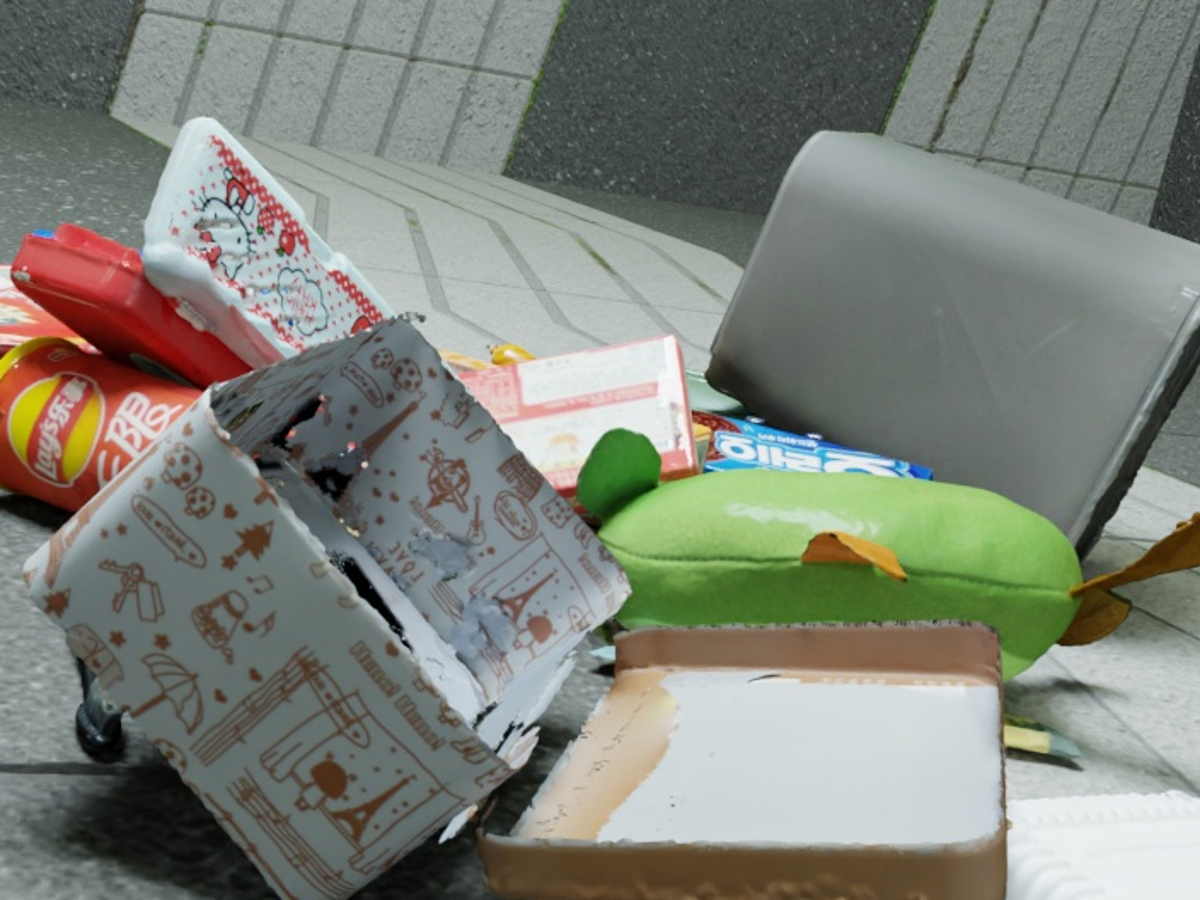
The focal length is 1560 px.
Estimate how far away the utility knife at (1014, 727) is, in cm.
61.9
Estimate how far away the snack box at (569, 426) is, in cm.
76.0
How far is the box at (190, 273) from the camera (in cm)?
72.0
